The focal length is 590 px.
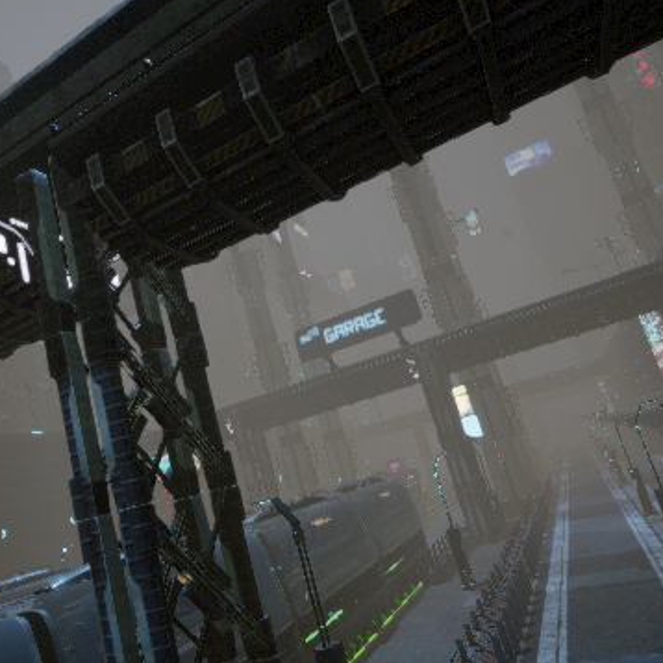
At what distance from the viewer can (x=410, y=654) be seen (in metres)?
18.3

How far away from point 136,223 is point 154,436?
3653cm

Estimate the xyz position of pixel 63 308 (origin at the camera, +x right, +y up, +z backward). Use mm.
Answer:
(-4440, 387, -9218)

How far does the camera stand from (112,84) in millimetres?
8670

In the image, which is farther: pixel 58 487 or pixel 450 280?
pixel 450 280

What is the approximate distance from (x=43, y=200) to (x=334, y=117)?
17.1 feet

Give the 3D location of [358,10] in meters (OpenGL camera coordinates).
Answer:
(0.24, 3.83, -7.50)

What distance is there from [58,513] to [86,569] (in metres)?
32.3

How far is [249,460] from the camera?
4042cm

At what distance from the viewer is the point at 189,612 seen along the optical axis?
42.3 feet

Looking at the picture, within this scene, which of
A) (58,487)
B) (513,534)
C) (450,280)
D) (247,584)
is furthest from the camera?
(450,280)

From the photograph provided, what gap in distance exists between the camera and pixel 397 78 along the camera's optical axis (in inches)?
307

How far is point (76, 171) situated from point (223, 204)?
96.3 inches

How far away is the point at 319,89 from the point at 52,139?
13.8 feet

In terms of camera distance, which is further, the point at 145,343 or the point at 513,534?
the point at 513,534

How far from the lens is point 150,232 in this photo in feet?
30.2

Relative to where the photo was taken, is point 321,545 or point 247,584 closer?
point 247,584

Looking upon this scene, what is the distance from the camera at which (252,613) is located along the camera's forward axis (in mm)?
10066

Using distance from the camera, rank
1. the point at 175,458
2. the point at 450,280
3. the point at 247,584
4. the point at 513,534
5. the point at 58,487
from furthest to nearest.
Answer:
the point at 450,280 → the point at 58,487 → the point at 513,534 → the point at 175,458 → the point at 247,584

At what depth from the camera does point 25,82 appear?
7922 mm

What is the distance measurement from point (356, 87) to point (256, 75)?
1293mm

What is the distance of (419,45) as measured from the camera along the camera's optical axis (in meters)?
7.51

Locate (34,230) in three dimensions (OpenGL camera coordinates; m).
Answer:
(-5.09, 1.73, -9.53)
